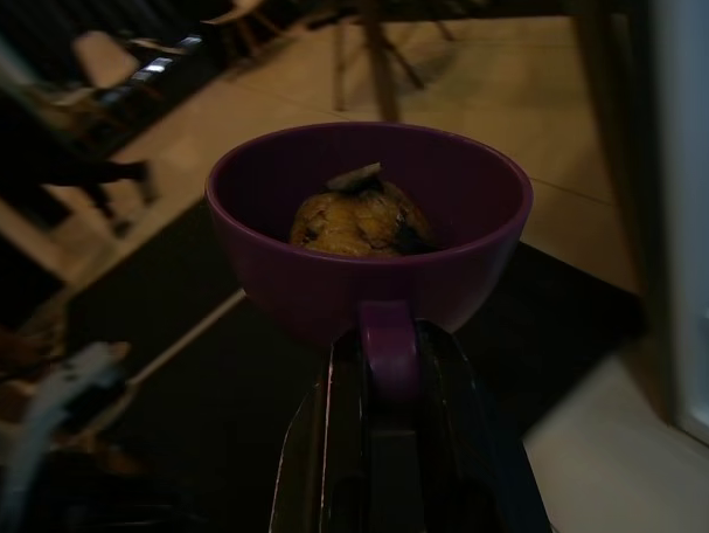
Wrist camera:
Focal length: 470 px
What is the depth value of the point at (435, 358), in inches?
3.4
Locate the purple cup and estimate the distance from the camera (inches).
(368, 233), 6.0 inches
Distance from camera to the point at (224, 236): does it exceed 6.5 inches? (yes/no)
No.
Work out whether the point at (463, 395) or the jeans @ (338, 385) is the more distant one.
No jeans visible.
